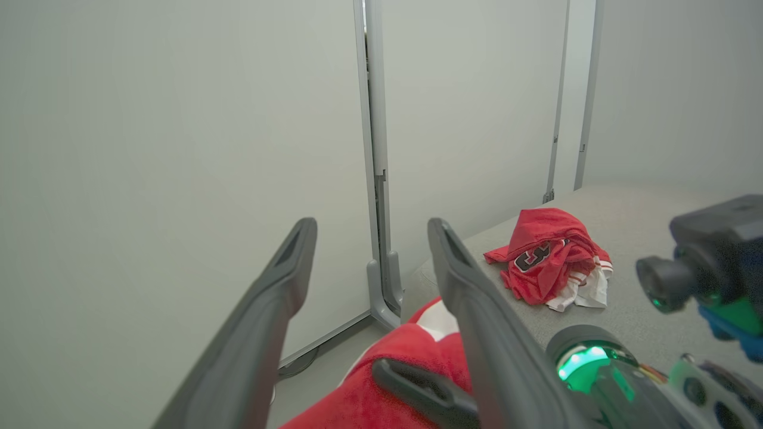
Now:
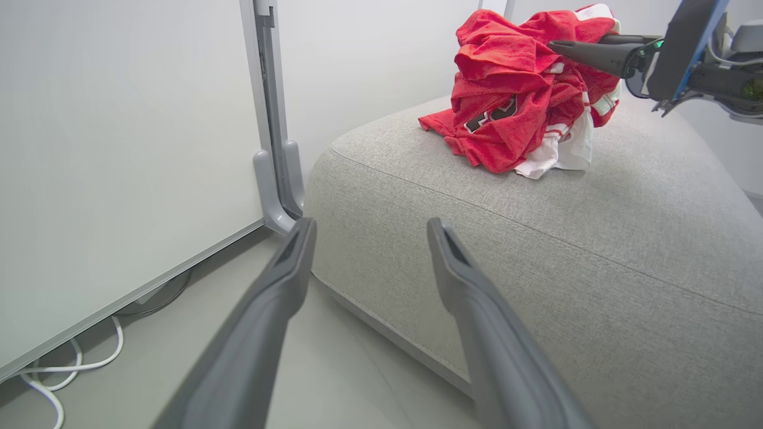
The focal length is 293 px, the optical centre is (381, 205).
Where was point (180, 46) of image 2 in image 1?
[332, 203]
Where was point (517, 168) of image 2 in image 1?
[548, 303]
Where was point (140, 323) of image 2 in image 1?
[284, 383]
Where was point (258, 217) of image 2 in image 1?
[366, 308]
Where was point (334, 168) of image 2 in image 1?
[422, 287]
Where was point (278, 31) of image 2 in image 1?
[388, 183]
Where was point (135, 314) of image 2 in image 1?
[283, 374]
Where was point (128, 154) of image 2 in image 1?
hidden
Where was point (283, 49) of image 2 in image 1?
[391, 192]
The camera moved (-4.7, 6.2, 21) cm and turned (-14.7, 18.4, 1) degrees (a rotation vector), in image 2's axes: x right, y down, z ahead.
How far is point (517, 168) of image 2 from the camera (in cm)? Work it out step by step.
In image 1: (548, 303)
Lens distortion: small
With the camera's turn undone = (548, 303) rotated by (14.7, -18.4, -1) degrees = (435, 216)
Parallax in x = 435 - 517 = -82 px
Pixels from centre = 435 - 381 = 54 px
Depth = (focal length * move right - pixels from centre * move ahead) / parallax = (293 * (-4.7) - 54 * 21) / (-82) = (-1377.1 - 1134) / (-82) = -2511.1 / (-82) = 30.6 cm
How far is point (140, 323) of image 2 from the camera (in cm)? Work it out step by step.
In image 1: (284, 383)
Lens distortion: too large to triangulate
Estimated depth ~ 52.9 cm
